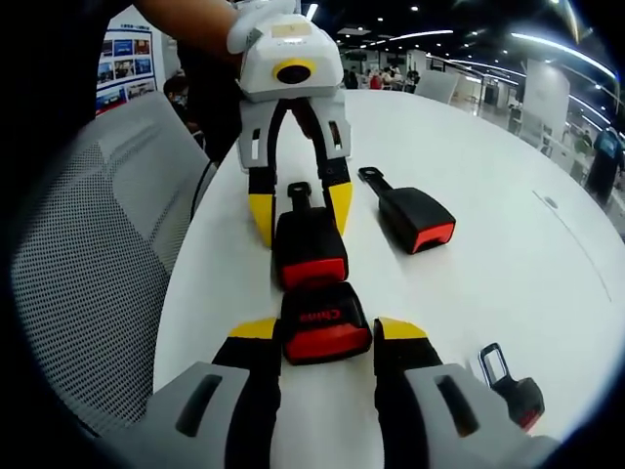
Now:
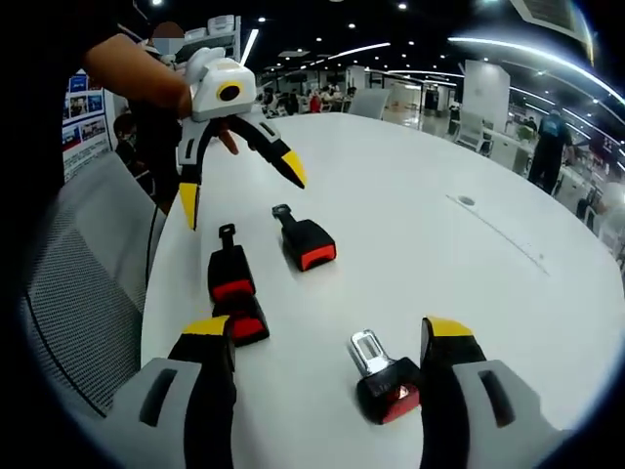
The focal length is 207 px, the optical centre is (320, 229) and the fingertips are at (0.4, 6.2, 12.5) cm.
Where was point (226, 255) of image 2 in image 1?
[300, 219]
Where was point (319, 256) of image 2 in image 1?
[435, 236]
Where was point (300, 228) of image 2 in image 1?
[405, 197]
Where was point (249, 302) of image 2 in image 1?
[346, 294]
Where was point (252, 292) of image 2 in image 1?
[343, 278]
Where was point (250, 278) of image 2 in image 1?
[343, 257]
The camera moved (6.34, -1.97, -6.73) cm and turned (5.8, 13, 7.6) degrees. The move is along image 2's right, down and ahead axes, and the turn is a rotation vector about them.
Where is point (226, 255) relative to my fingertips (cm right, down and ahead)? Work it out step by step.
In image 1: (300, 219)
Lens distortion: too large to triangulate
Estimated depth ≈ 23.6 cm
Right of the camera ≈ -11.6 cm
Down from the camera ≈ 3.2 cm
From the fingertips = (right, down, depth) − fingertips = (-11.6, 3.2, 23.6) − (0.4, 6.2, 12.5) = (-12.0, -3.0, 11.1) cm
Would closing now pinch that exact spot? no
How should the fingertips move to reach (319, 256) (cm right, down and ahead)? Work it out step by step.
In image 1: (435, 236)
Lens distortion: too large to triangulate
Estimated depth ≈ 24.5 cm
Right of the camera = (x − centre x) × depth / focal length = (319 − 320) × 24.5 / 207 = -0.1 cm
Down from the camera = (y − centre y) × depth / focal length = (256 − 229) × 24.5 / 207 = 3.2 cm
From the fingertips = (right, down, depth) − fingertips = (-0.1, 3.2, 24.5) − (0.4, 6.2, 12.5) = (-0.5, -3.0, 12.0) cm
Would closing now pinch that exact spot? no
